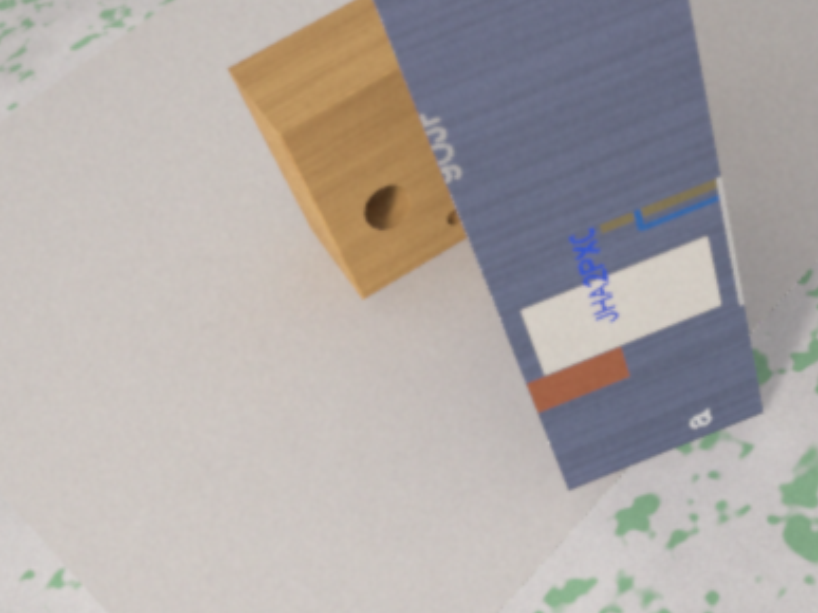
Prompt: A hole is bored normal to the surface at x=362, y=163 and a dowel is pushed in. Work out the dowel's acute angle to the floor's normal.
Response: about 90°

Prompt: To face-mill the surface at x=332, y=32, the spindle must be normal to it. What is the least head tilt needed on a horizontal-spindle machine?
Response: about 90°

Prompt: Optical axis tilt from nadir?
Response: about 48°

